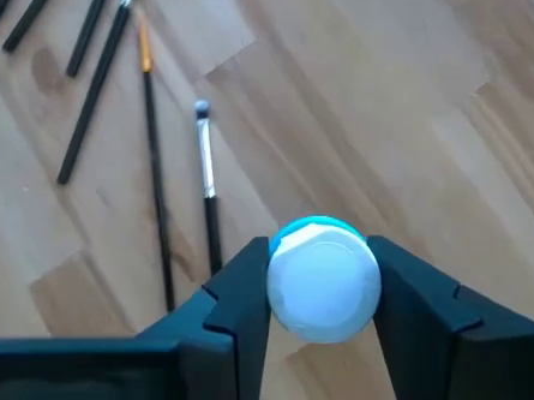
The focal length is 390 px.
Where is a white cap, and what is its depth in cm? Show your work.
Position in the image: (324, 286)
Endpoints: (324, 225), (324, 342)
Size in the image = 342 − 225 = 117 px
True size ≈ 2.7 cm
Distance from the camera = focal length × true size / size in the image = 390 × 2.7 / 117 = 9.0 cm
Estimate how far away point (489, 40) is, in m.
0.19
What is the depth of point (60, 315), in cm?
20.1
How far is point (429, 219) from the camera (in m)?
0.18
